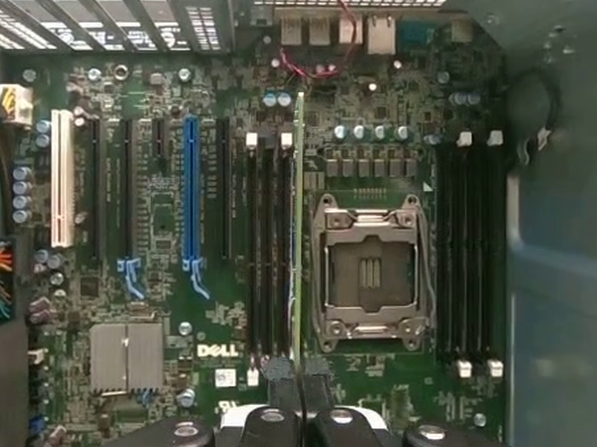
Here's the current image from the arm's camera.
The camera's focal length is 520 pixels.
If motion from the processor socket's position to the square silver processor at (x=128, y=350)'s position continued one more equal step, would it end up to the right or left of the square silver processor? left
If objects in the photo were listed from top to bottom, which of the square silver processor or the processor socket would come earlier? the processor socket
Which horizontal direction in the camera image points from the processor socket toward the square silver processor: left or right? left
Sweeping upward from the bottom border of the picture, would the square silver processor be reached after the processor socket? no
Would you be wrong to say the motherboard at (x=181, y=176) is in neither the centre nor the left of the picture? yes
